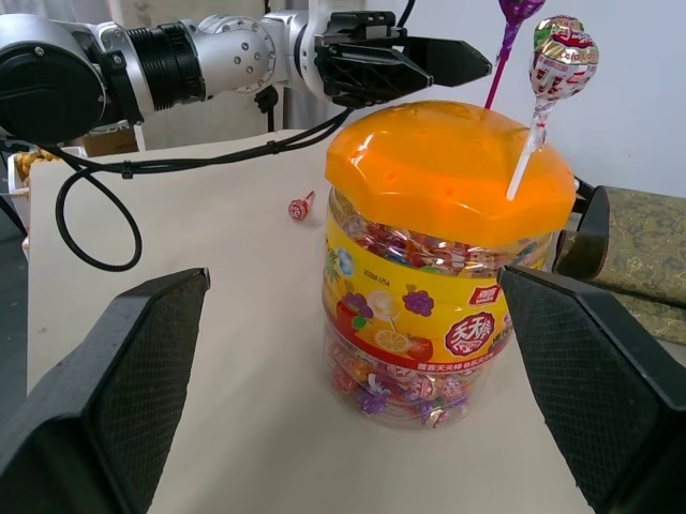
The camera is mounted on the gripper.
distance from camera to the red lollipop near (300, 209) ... 53.1 centimeters
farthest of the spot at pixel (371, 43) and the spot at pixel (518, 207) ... the spot at pixel (371, 43)
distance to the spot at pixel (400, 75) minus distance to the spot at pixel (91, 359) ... 21.2 centimeters
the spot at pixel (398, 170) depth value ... 21.9 centimeters
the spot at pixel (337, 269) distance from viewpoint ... 27.3 centimeters
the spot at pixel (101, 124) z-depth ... 28.9 centimeters
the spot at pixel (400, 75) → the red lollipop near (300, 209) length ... 27.7 centimeters
